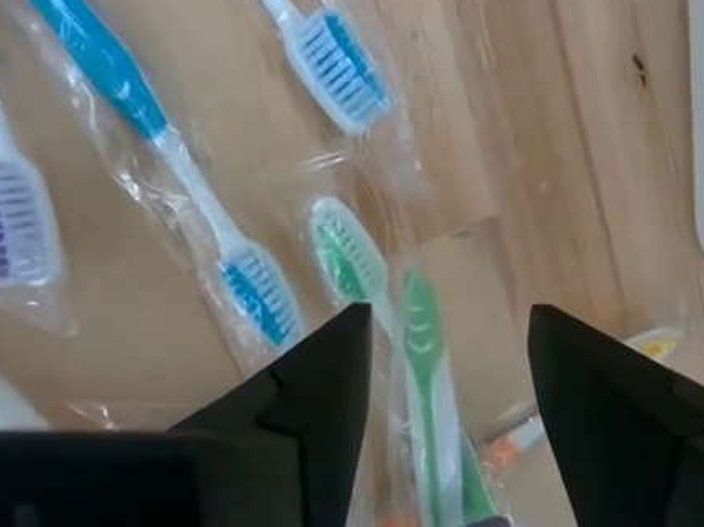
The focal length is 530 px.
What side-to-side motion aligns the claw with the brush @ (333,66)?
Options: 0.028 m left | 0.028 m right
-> 0.028 m left
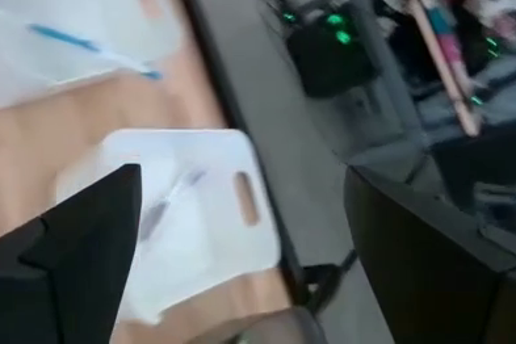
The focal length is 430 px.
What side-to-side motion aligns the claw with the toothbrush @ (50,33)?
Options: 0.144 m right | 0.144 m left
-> 0.144 m left
